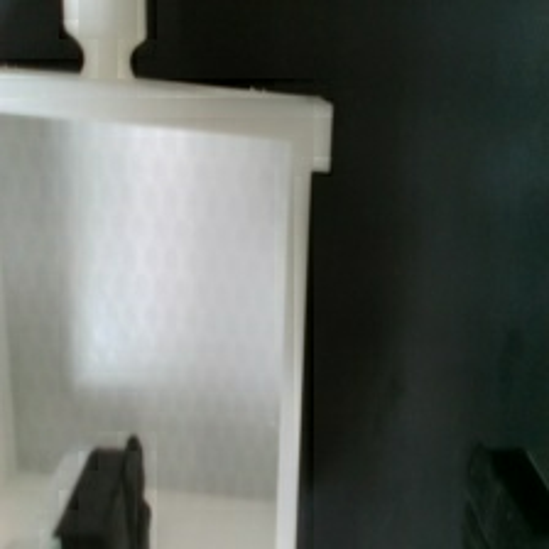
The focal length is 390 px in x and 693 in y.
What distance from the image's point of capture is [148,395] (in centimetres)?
13.7

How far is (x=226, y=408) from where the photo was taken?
137 mm

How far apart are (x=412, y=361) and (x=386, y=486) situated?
0.092 feet

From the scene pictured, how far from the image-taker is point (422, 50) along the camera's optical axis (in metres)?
0.117

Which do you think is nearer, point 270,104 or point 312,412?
point 270,104

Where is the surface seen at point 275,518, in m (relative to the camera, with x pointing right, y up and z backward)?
(-0.001, -0.051, -0.140)

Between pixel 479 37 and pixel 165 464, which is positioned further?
pixel 165 464

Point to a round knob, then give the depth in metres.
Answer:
(99, 30), 0.093 metres

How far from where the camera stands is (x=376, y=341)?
0.431ft

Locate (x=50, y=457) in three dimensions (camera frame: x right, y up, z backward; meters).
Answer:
(-0.083, -0.038, -0.142)

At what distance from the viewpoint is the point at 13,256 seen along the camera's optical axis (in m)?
0.132

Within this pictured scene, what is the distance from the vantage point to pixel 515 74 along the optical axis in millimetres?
117

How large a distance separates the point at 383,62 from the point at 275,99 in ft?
0.111

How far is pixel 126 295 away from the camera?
132mm

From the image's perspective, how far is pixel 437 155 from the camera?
0.399 feet

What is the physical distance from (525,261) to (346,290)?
0.057 meters

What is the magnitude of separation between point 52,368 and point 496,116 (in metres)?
0.154
